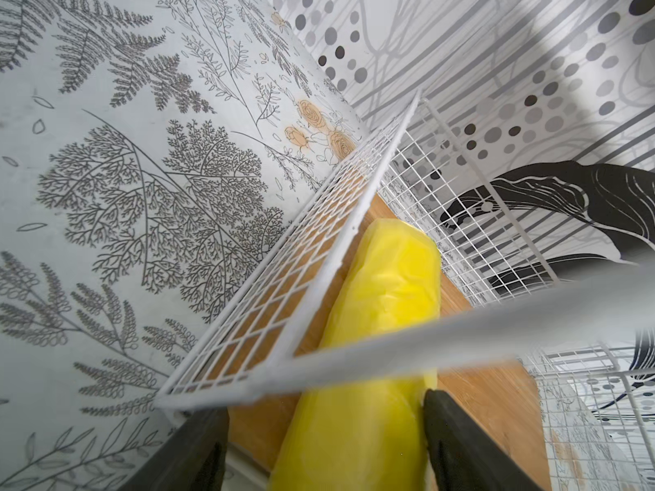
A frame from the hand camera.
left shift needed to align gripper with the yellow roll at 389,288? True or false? False.
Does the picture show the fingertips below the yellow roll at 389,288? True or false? True.
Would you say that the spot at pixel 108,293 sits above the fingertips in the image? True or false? True.
